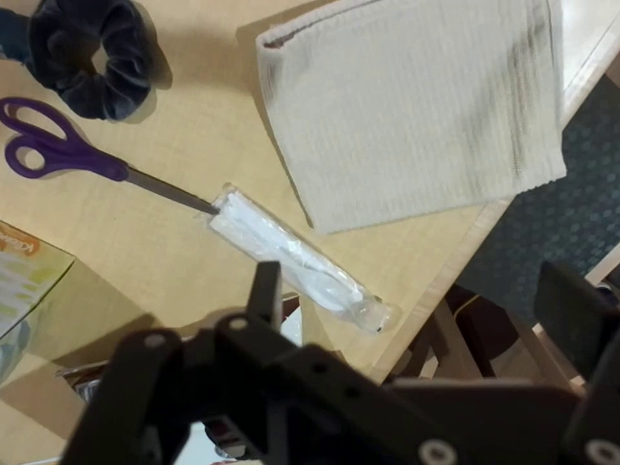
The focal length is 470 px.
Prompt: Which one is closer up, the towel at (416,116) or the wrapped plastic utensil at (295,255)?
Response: The closer one is the towel.

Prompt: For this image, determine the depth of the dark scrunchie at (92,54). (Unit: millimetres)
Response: Its depth is about 381 millimetres.

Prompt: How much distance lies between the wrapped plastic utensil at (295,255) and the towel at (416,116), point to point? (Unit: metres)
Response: Just about 0.167 metres.

